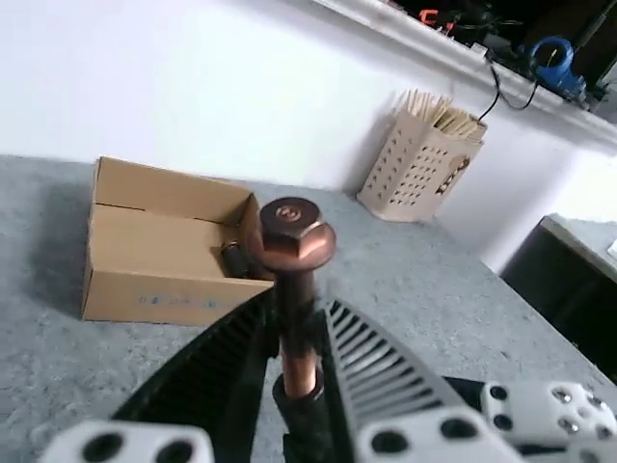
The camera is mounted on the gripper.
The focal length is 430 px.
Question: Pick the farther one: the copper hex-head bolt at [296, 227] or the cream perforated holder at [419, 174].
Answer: the cream perforated holder

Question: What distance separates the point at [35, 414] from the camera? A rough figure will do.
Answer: 0.24 meters.

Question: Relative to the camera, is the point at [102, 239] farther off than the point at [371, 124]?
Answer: Nope

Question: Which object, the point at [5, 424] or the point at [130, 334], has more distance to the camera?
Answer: the point at [130, 334]

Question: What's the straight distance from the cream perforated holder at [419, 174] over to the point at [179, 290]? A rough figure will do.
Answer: approx 0.41 meters

